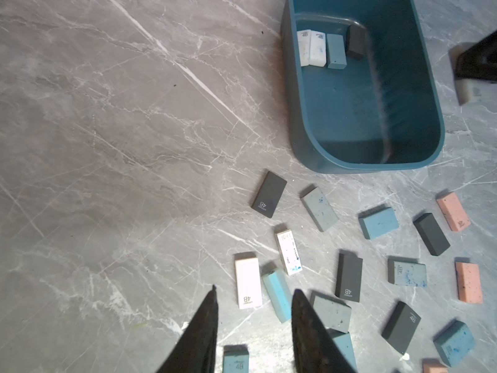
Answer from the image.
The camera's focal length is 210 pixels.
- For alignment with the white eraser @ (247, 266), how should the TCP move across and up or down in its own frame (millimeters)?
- 9 millimeters to the left and 82 millimeters down
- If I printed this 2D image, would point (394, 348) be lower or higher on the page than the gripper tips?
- lower
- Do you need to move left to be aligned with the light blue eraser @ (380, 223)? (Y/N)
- N
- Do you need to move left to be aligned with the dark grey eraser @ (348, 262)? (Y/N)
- N
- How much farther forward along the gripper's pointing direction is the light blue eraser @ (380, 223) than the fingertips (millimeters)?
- 143 millimeters
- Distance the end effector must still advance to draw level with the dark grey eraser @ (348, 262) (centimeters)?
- 11.1 centimeters
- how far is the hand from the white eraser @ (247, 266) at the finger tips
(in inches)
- 5.0 inches
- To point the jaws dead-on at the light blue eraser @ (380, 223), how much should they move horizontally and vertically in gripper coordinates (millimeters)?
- 150 millimeters to the right and 67 millimeters down
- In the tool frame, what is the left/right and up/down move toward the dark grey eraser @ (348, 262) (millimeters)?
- 105 millimeters to the right and 94 millimeters down
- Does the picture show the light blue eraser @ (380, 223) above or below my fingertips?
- above
